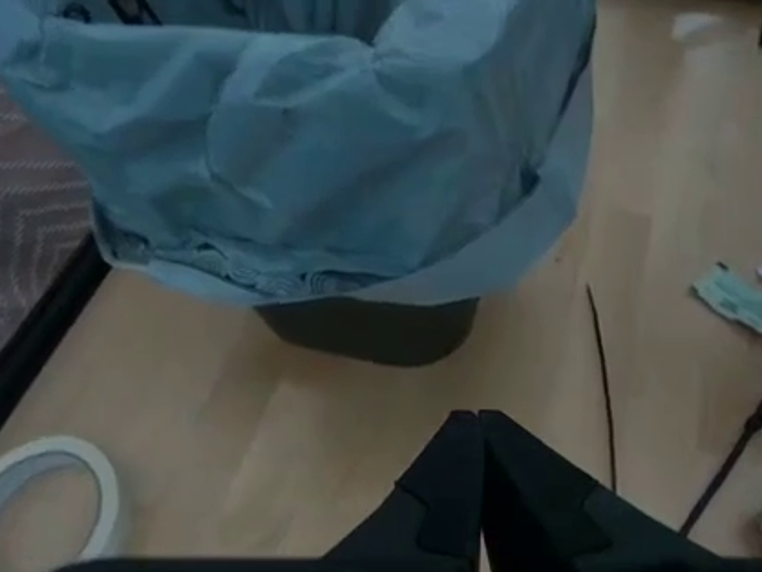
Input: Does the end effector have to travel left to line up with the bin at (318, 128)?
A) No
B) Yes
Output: B
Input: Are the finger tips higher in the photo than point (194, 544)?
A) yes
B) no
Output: A
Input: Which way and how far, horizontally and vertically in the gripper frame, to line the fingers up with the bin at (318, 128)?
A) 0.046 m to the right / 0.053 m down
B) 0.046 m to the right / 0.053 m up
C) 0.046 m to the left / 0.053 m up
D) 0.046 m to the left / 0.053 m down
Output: C
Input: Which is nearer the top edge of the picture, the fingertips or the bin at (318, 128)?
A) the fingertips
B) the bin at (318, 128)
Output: B
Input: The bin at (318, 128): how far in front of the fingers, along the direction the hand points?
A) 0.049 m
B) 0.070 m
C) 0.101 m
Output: C
